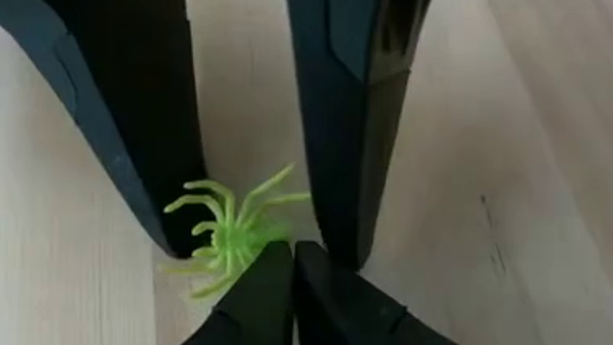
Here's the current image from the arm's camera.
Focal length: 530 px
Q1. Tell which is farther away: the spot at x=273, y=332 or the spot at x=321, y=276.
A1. the spot at x=321, y=276

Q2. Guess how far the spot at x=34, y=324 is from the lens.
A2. ~10.3 cm

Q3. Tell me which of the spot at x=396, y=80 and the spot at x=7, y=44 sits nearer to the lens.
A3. the spot at x=396, y=80

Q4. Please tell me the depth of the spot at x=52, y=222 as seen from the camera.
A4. ~11.2 cm

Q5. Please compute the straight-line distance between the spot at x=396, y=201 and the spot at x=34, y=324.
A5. ~8.0 cm

